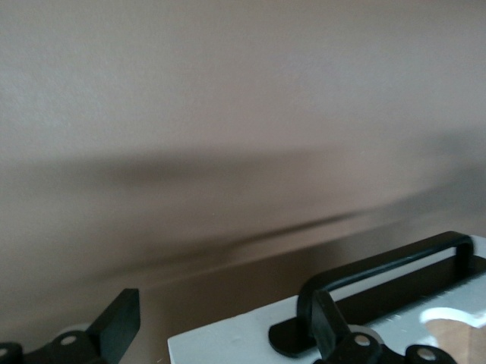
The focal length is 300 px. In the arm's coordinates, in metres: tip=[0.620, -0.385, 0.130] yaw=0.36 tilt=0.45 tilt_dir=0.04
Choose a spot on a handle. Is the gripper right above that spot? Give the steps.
Handle: at (380, 265)
Where the gripper would land: (176, 222)
Error right in the image ~ 0.109 m
Error up in the image ~ -0.004 m
Image right, in the arm's axes = (cos(yaw), sin(yaw)) = (cos(0.36), sin(0.36)) = (0.936, 0.352)
Image up, in the arm's axes = (-sin(yaw), cos(yaw)) = (-0.352, 0.936)
Move = error right * image right + error up * image up = 0.109 * (0.936, 0.352) + (-0.004) * (-0.352, 0.936) = (0.103, 0.035) m
Goal = tip + move = (0.620, -0.385) + (0.103, 0.035) = (0.723, -0.350) m
Distance to move = sqrt(0.103**2 + 0.035**2) = 0.109 m
Lined up (within 0.02 m)? 0.109 >= 0.02, so no
